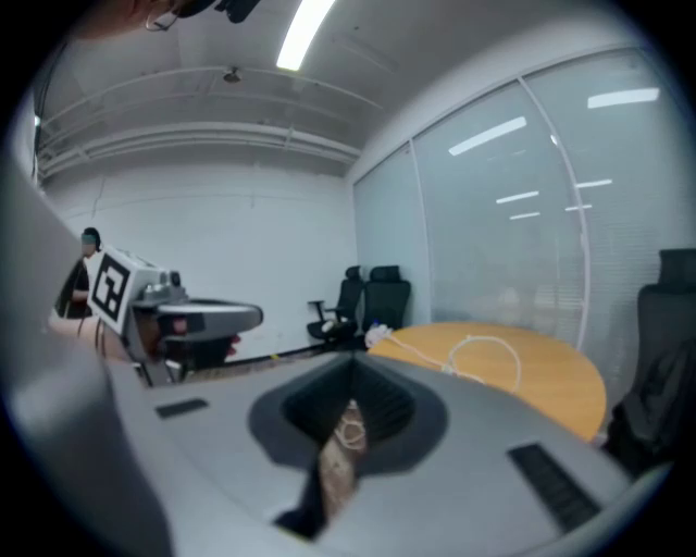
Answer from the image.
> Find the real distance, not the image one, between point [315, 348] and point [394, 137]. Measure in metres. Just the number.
2.77
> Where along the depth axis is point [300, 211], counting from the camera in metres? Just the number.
2.05
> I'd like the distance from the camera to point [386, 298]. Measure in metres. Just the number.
1.54
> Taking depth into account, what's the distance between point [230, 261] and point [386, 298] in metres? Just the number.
1.80
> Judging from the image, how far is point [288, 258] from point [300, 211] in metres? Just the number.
0.65
